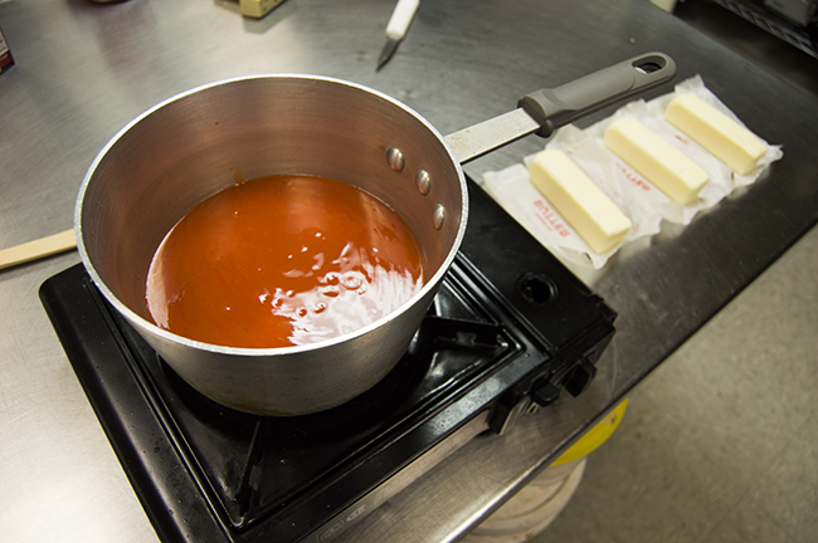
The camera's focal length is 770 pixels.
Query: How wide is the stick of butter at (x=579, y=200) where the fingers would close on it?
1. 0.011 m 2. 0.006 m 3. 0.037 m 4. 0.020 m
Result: 3
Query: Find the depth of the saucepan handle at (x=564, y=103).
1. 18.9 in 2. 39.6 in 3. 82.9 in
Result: 1
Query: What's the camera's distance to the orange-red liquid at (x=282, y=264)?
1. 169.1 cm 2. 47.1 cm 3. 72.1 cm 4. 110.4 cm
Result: 2
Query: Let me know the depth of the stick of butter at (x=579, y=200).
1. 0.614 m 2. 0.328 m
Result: 1
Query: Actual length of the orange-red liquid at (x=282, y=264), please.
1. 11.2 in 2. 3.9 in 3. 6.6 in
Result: 3
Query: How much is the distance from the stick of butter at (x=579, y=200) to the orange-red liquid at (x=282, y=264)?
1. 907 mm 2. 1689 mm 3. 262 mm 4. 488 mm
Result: 3
